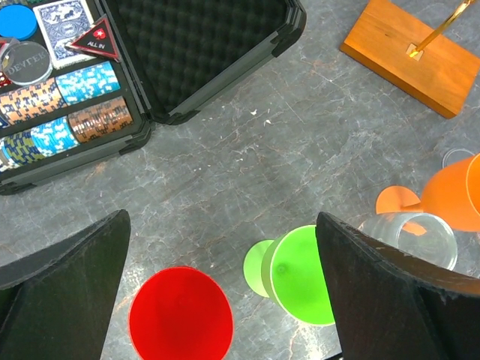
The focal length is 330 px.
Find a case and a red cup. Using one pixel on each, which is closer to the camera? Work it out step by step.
Case: pixel (195, 44), depth ≈ 38.9 cm
Red cup: pixel (181, 318), depth ≈ 27.6 cm
Compare the depths: 27.6 < 38.9
Closer to the camera: red cup
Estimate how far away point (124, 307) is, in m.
0.402
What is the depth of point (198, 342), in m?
0.275
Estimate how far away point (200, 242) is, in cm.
43.1
